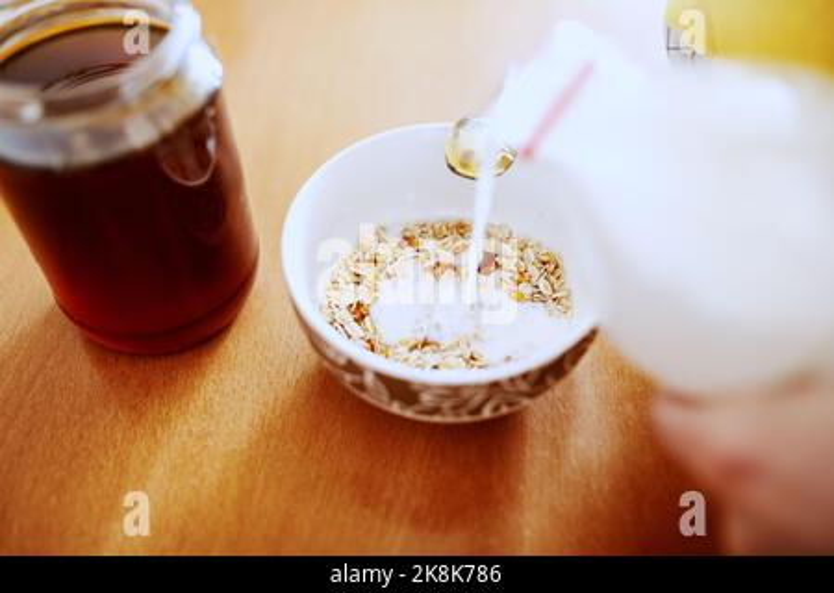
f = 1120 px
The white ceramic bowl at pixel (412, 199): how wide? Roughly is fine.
13 centimeters
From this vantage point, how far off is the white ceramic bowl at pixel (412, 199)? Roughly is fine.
50 centimeters
